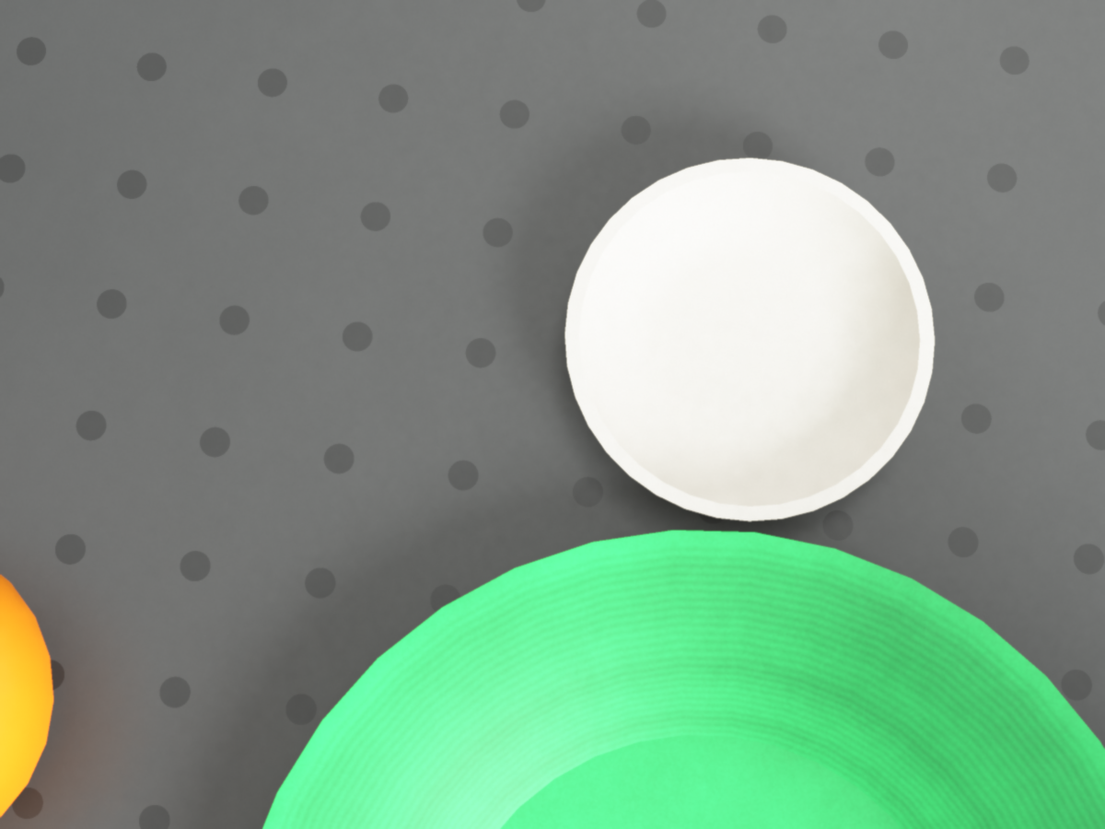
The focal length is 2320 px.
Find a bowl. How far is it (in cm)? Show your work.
Pixel: (750, 339)
Opposite edges: (620, 210), (879, 469)
Size in the image = √((879 - 620)² + (469 - 210)²) = 366 px
Actual size ≈ 7.8 cm
Distance from the camera = focal length · actual size / size in the image = 2320 · 7.8 / 366 = 49.4 cm
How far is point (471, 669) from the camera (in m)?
0.487
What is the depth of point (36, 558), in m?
0.505
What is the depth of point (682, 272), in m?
0.511
